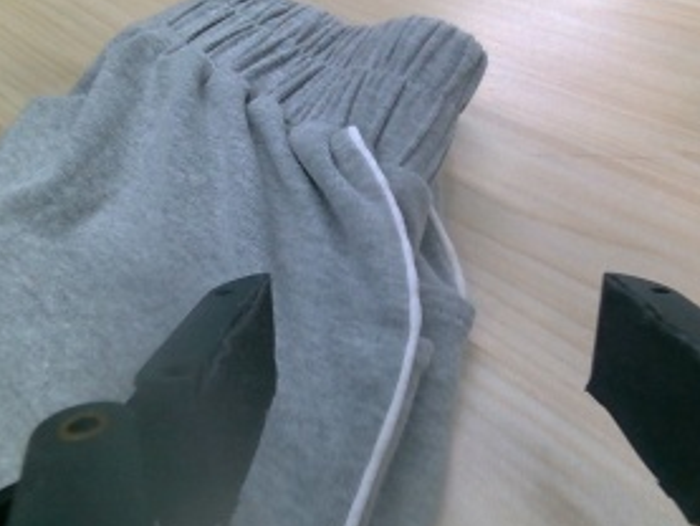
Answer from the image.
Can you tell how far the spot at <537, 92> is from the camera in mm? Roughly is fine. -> The camera depth at the spot at <537, 92> is 219 millimetres.
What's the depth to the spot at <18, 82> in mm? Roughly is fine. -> The depth of the spot at <18, 82> is 282 millimetres.
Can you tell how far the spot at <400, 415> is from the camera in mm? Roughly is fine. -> The range from the camera to the spot at <400, 415> is 111 millimetres.
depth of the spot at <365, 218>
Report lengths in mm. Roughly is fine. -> The estimated depth of the spot at <365, 218> from the camera is 143 millimetres.
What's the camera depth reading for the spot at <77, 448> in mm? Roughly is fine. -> In camera coordinates, the spot at <77, 448> has a depth of 60 millimetres.
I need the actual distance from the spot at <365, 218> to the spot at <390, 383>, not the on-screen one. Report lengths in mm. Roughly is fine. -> A string stretched from the spot at <365, 218> to the spot at <390, 383> would measure 45 millimetres.
